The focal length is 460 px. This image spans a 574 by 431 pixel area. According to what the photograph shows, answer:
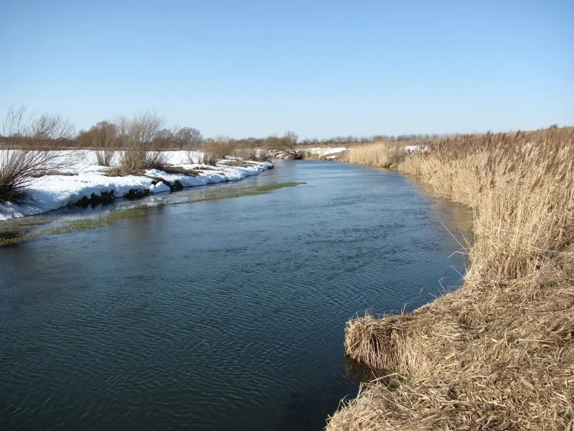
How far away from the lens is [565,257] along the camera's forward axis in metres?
5.78

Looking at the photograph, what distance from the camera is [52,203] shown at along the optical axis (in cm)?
1622

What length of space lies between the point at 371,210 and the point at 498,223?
854 cm

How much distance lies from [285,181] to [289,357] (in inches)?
879

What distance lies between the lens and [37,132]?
1544 centimetres

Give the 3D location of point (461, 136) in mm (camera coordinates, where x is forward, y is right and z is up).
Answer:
(21297, 8096, 3641)

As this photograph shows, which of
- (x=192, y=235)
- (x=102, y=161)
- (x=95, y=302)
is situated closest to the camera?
(x=95, y=302)

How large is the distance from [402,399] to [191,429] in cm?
191

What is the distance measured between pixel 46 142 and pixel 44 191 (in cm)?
190

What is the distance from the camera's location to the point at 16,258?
9.73 metres

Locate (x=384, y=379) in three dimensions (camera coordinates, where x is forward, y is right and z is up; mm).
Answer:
(4863, 1036, -1735)

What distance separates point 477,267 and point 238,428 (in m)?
3.81

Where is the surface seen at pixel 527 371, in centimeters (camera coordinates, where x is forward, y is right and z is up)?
(348, 182, -118)

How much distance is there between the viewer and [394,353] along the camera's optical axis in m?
5.09

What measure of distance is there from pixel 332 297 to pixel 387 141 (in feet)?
155

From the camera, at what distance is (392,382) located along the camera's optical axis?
15.5 ft

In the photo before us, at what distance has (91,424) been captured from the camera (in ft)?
14.0

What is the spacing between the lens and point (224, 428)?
4148 mm

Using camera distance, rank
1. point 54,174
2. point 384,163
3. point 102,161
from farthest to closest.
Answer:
point 384,163 > point 102,161 > point 54,174

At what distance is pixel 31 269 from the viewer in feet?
29.5

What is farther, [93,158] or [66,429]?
[93,158]

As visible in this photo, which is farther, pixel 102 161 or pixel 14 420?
pixel 102 161

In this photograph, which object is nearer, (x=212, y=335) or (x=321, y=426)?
(x=321, y=426)
